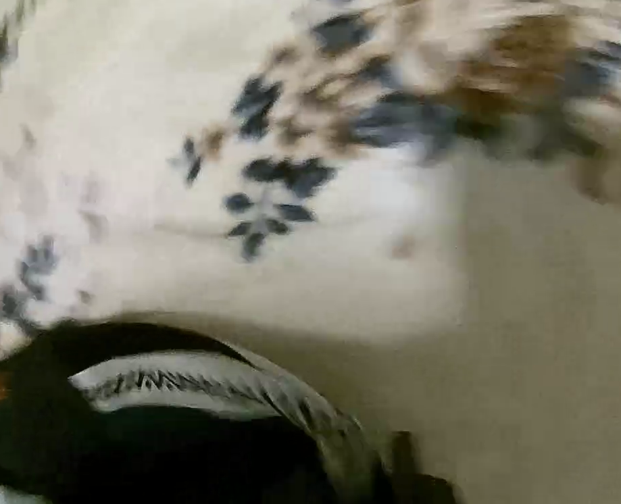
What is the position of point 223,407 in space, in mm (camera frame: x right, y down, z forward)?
(-28, 47, 120)

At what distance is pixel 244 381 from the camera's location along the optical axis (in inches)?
4.52

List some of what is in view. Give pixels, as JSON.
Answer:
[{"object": "blanket", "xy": [495, 284]}]

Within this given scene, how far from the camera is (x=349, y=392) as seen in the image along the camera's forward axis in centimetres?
12.4

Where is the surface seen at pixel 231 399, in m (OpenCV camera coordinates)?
(-0.025, 0.043, 0.118)

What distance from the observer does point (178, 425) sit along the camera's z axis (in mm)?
125

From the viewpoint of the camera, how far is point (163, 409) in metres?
0.13

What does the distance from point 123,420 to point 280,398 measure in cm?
6.4

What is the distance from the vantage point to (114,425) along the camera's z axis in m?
0.13

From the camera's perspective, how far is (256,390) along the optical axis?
0.11 m

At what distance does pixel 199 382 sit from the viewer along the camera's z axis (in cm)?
12.0

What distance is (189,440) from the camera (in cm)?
12.3
